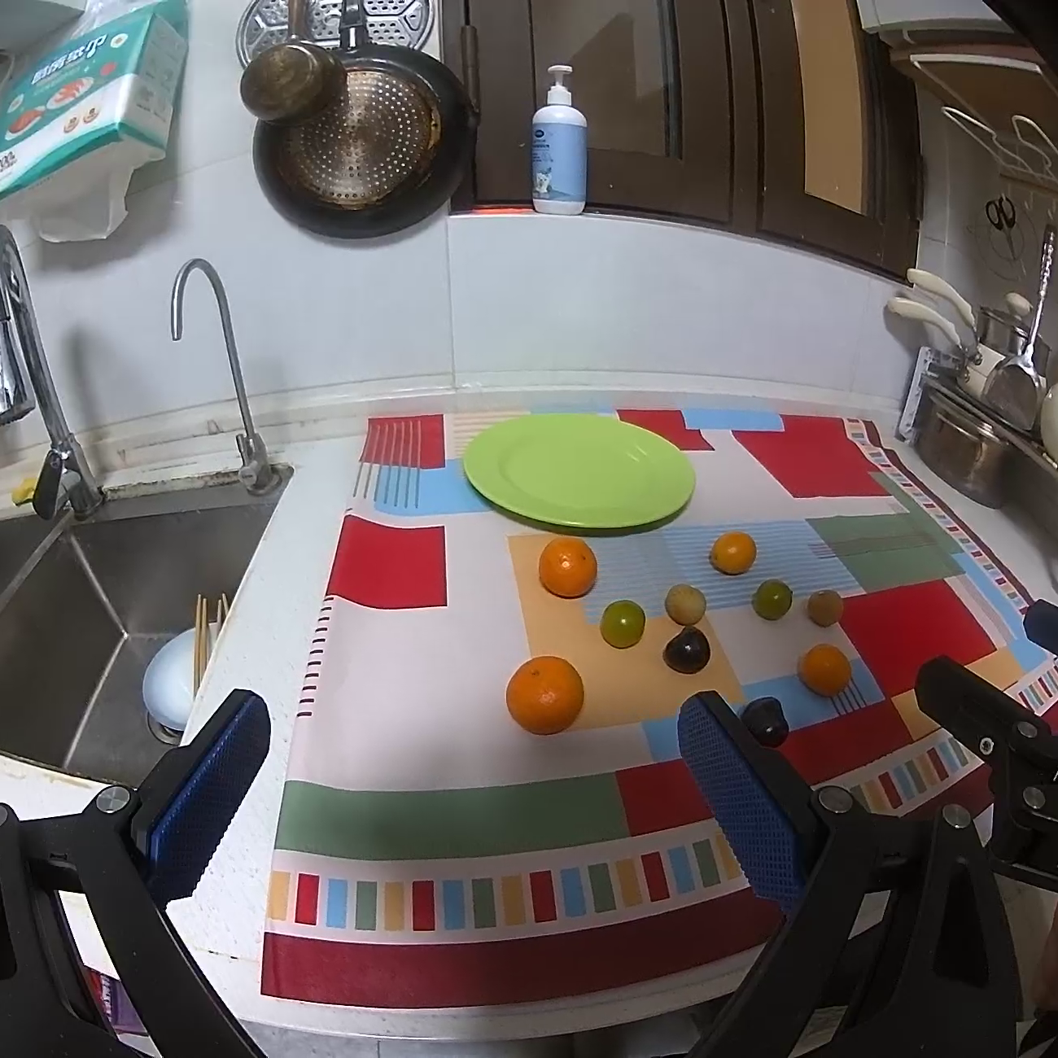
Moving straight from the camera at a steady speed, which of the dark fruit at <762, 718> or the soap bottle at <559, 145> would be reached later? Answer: the soap bottle
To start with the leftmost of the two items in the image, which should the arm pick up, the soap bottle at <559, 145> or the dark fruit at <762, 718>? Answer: the soap bottle
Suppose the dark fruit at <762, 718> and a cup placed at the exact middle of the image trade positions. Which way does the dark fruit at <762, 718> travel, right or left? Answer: left
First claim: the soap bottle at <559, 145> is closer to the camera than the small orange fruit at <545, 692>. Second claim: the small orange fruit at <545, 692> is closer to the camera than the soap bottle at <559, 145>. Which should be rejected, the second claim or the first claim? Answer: the first claim
